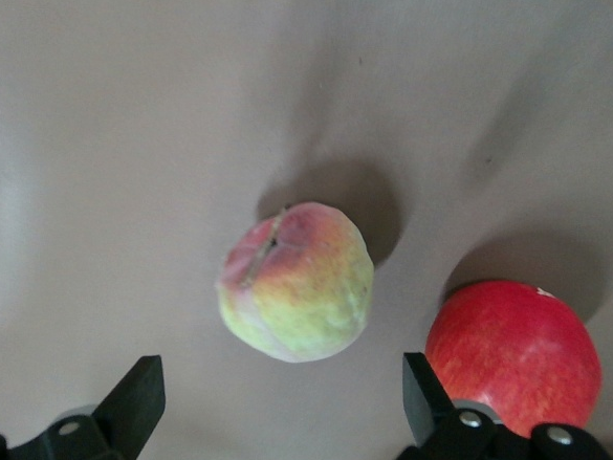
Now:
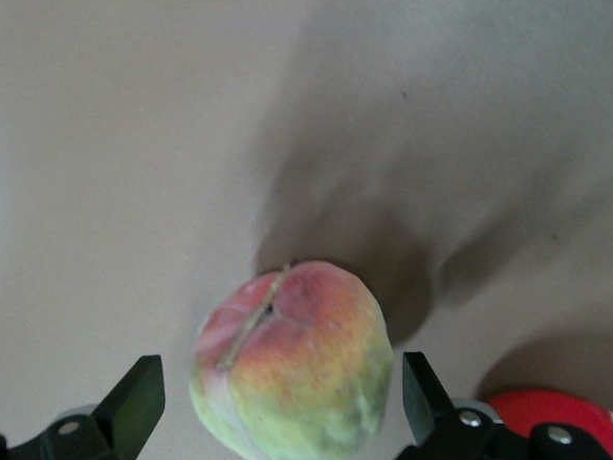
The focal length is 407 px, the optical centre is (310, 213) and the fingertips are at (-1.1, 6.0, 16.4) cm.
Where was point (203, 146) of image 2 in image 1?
[203, 121]
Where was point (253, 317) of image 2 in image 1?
[263, 249]
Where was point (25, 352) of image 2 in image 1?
[68, 316]
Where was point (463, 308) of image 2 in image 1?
[426, 226]
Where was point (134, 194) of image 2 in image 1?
[148, 169]
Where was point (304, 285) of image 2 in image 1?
[299, 220]
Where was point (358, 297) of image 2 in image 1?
[341, 223]
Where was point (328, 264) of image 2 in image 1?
[315, 203]
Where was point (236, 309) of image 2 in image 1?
[247, 247]
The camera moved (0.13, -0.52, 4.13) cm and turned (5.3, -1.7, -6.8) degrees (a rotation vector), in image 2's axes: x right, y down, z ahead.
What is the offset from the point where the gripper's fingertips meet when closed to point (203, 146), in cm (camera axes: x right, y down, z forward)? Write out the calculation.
Match in image 1: (203, 121)
Lens distortion: small
Corrected for the turn = (203, 121) rotated by (-5.3, 1.7, 6.8) degrees = (227, 149)
Parallax in x = 227 − 203 = 24 px
Pixels from centre = 227 − 310 = -83 px
Depth = (focal length × move right − pixels from centre × move ahead) ÷ parallax = (407 × 0.13 − (-83) × 4.13) ÷ 24 = (52.91 − (-342.79)) ÷ 24 = 395.7 ÷ 24 = 16.5 cm
Right of the camera = (x − centre x) × depth ÷ focal length = (203 − 310) × 16.5 ÷ 407 = -4.3 cm
Down from the camera = (y − centre y) × depth ÷ focal length = (146 − 213) × 16.5 ÷ 407 = -2.7 cm
Offset = (right, down, depth) − fingertips = (-4.3, -2.7, 16.5) − (-1.1, 6.0, 16.4) = (-3.2, -8.7, 0.1) cm
Is that point where the fingertips would close? no
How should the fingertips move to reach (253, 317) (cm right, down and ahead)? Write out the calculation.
Match in image 1: (263, 249)
Lens distortion: small
Corrected for the turn = (263, 249) rotated by (-5.3, 1.7, 6.8) degrees = (268, 282)
Parallax in y = 282 − 317 = -35 px
Pixels from centre = 282 − 213 = 69 px
Depth = (focal length × move down − pixels from centre × move ahead) ÷ parallax = (407 × (-0.52) − 69 × 4.13) ÷ (-35) = (-211.64 − 284.97) ÷ (-35) = -496.61 ÷ (-35) = 14.2 cm
Right of the camera = (x − centre x) × depth ÷ focal length = (253 − 310) × 14.2 ÷ 407 = -2.0 cm
Down from the camera = (y − centre y) × depth ÷ focal length = (317 − 213) × 14.2 ÷ 407 = 3.6 cm
Offset = (right, down, depth) − fingertips = (-2.0, 3.6, 14.2) − (-1.1, 6.0, 16.4) = (-0.9, -2.4, -2.2) cm
Is that point where the fingertips would close? no
